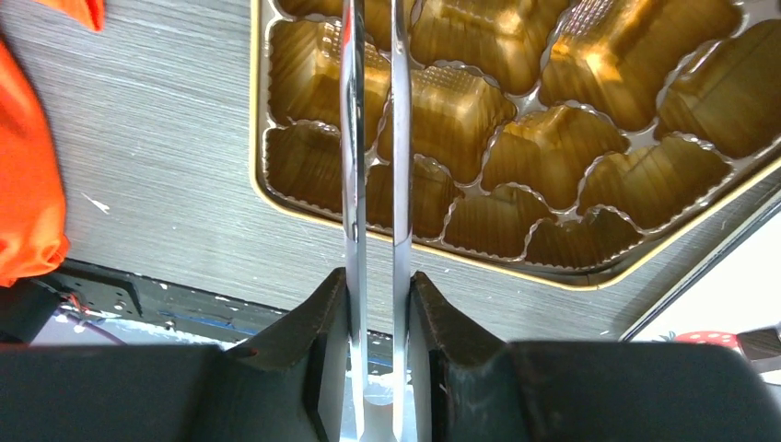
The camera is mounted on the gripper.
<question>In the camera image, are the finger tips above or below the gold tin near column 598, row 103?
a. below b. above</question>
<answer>a.</answer>
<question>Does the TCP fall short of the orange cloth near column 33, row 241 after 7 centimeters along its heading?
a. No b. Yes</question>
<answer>b.</answer>
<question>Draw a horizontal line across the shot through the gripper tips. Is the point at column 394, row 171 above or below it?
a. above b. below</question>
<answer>a.</answer>
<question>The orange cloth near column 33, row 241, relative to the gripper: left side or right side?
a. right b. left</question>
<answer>b.</answer>
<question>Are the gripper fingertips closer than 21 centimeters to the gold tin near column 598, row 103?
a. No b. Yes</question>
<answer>b.</answer>
